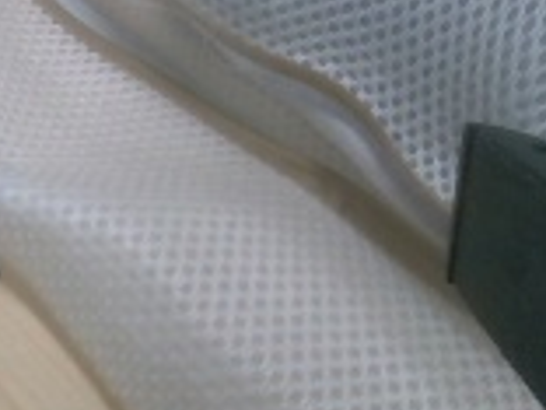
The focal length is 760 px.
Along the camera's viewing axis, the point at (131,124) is 19.9 centimetres out.
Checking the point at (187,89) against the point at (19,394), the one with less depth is the point at (19,394).
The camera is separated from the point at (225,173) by 19.3 centimetres.
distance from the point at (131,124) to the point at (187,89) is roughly 1.9 centimetres
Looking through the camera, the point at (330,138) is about 18.5 centimetres away.
